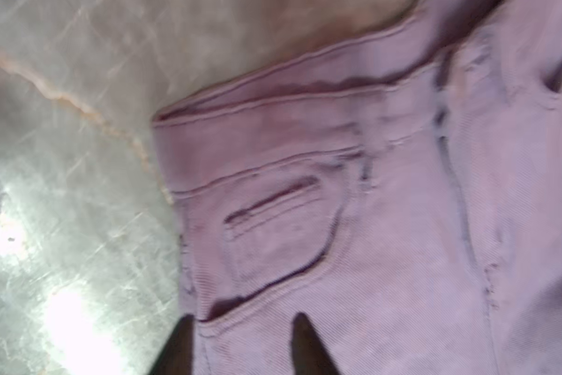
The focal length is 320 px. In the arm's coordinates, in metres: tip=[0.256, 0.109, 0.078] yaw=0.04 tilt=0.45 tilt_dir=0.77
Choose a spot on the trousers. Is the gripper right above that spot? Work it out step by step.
Trousers: at (425, 186)
Spot straight below the gripper: (194, 238)
Gap right in the image ≈ 0.132 m
Gap up in the image ≈ 0.017 m
Image right, in the arm's axes = (cos(yaw), sin(yaw)) = (cos(0.04), sin(0.04)) = (0.999, 0.040)
Image up, in the arm's axes = (-sin(yaw), cos(yaw)) = (-0.040, 0.999)
Move = gap right × image right + gap up × image up = 0.132 × (0.999, 0.040) + 0.017 × (-0.040, 0.999) = (0.131, 0.022) m
Goal = tip + move = (0.256, 0.109) + (0.131, 0.022) = (0.387, 0.131) m
Distance to move = √(0.131² + 0.022²) = 0.133 m
Lined up (within 0.02 m)? 0.133 ≥ 0.02, so no
